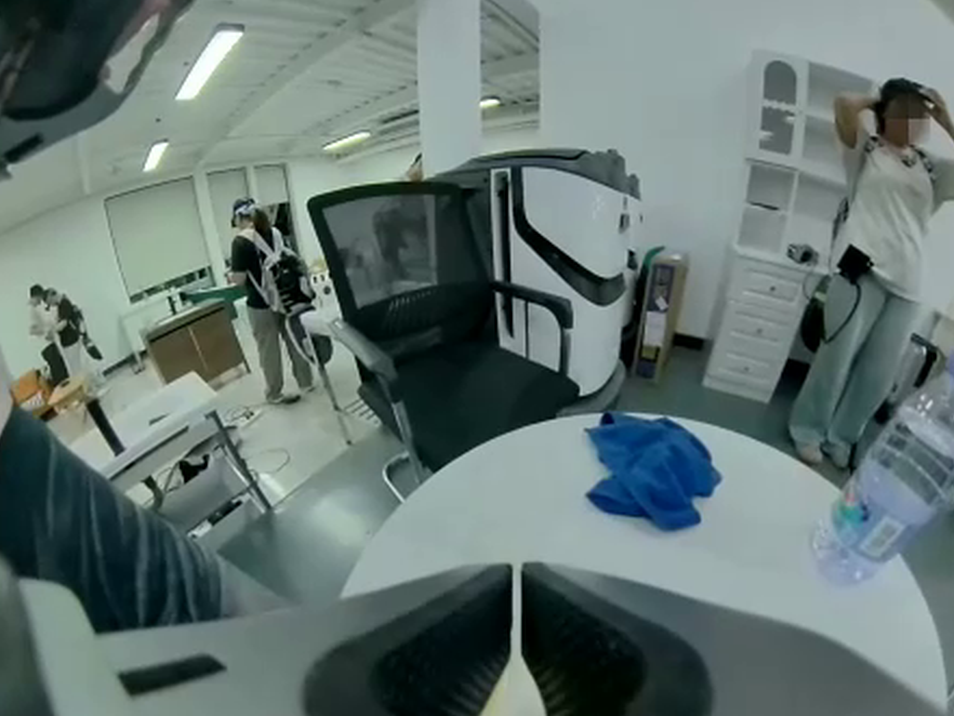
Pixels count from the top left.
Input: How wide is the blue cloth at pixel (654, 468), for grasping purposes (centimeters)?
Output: Roughly 10 centimeters
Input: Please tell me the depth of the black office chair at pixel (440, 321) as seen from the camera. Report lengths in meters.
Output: Roughly 0.98 meters
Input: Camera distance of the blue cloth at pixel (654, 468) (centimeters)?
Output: Roughly 26 centimeters
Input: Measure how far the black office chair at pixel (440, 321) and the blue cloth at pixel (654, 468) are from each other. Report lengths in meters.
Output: Roughly 0.86 meters
